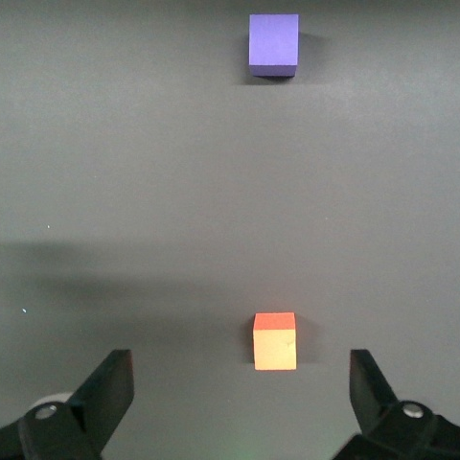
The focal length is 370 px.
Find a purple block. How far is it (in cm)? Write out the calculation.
Pixel: (272, 44)
Edge pixels: (248, 45), (298, 45)
Size in the image = 298 - 248 = 50 px
Actual size ~ 6.2 cm
Distance = focal length * actual size / size in the image = 370 * 6.2 / 50 = 45.9 cm
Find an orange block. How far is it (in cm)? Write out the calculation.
Pixel: (274, 343)
Edge pixels: (274, 312), (274, 370)
Size in the image = 370 - 312 = 58 px
Actual size ~ 8.3 cm
Distance = focal length * actual size / size in the image = 370 * 8.3 / 58 = 52.9 cm
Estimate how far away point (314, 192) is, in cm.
54.2
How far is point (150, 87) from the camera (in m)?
0.528
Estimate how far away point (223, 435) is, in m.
0.622
